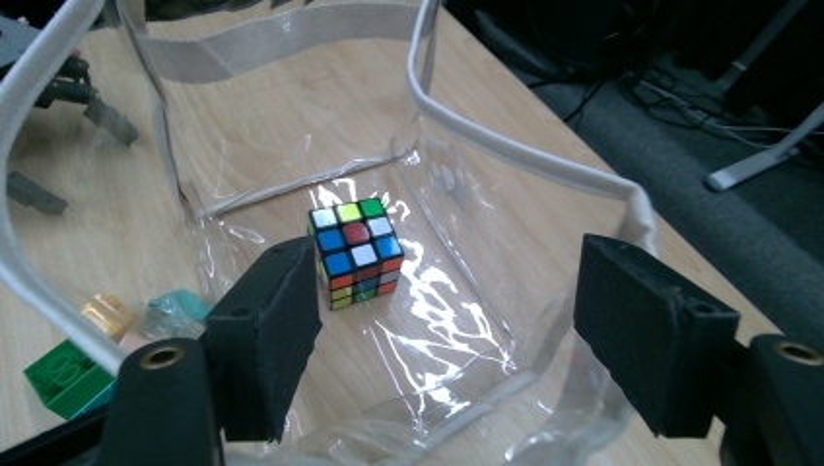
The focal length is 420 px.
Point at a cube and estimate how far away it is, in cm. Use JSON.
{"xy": [358, 251], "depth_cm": 29.1}
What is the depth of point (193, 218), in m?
0.351
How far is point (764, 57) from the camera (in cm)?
156.5
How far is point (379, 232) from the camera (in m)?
0.302
